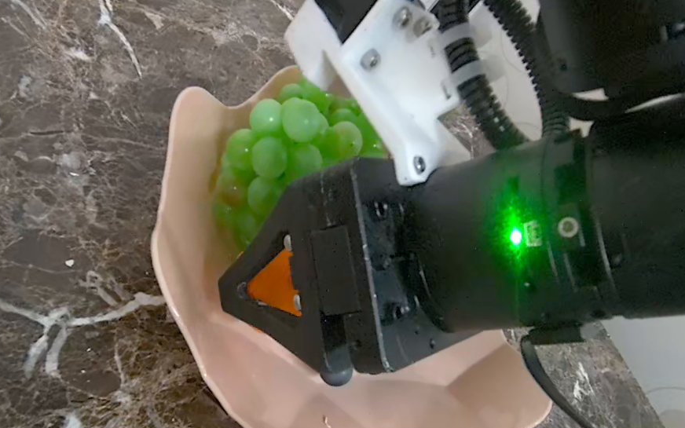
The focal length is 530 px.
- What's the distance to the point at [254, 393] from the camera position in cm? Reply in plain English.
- 23.6 centimetres.
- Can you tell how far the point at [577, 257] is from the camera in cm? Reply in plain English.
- Roughly 15.4 centimetres.
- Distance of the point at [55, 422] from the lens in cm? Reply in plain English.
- It's 20.3 centimetres away.
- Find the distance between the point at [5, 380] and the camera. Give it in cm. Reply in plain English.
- I'd estimate 19.9 centimetres.
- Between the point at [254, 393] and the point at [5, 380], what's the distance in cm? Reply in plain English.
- That's roughly 10.6 centimetres.
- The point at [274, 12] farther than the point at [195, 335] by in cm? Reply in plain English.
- The point at [274, 12] is farther by 29.4 centimetres.
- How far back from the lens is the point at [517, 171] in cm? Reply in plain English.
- Estimated at 16.7 centimetres.
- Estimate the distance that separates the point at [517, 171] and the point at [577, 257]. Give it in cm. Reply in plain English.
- About 3.0 centimetres.
